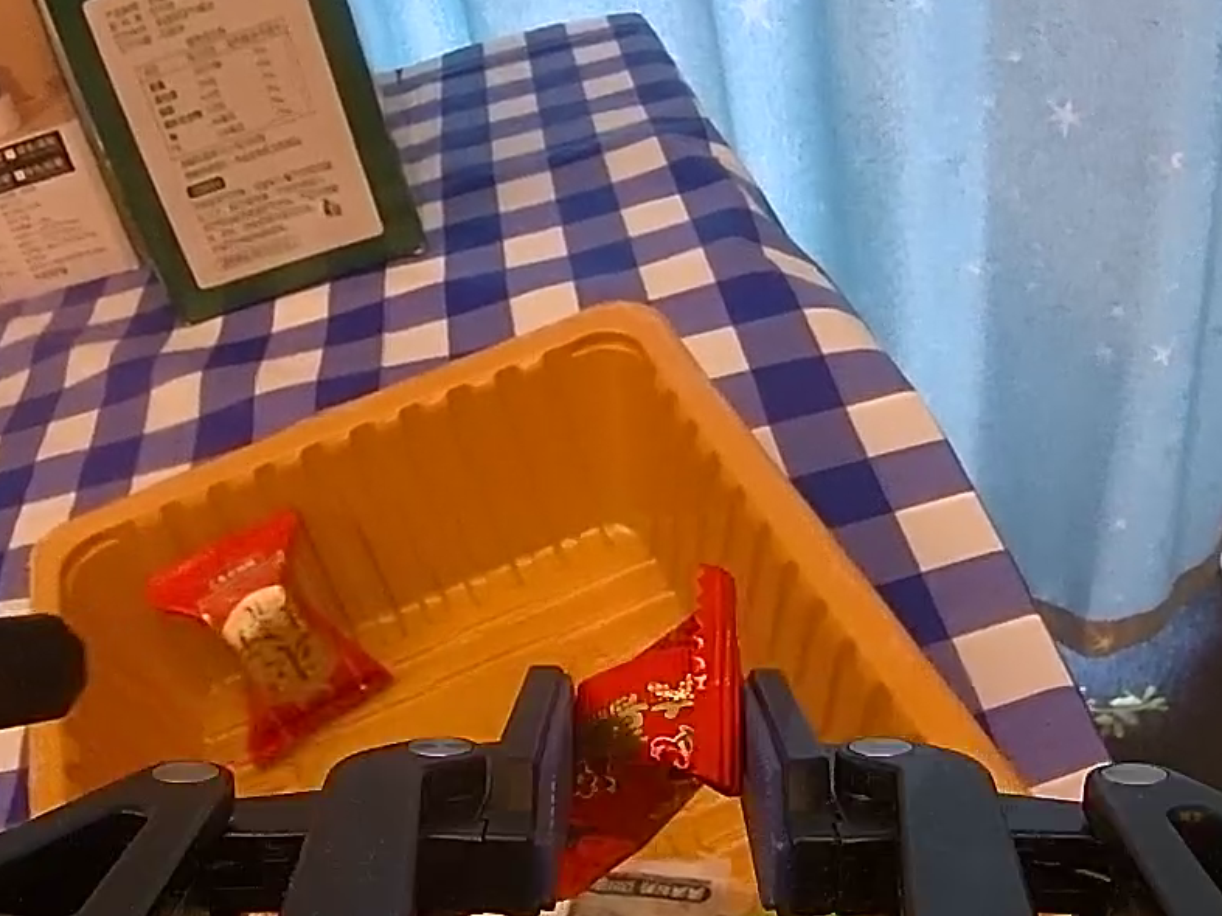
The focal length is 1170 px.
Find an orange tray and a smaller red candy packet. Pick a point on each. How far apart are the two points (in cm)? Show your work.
Orange tray: pixel (522, 505), depth ≈ 37.7 cm
Smaller red candy packet: pixel (247, 589), depth ≈ 32.8 cm
Gap across the image ≈ 8.1 cm
Depth gap = 37.7 − 32.8 = 4.9 cm
Straight-line distance = √(gap across the image² + depth gap²) = √(8.1² + 4.9²) = 9.5 cm
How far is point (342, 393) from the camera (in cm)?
45.8
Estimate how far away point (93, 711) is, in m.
0.295
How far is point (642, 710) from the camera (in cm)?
13.6
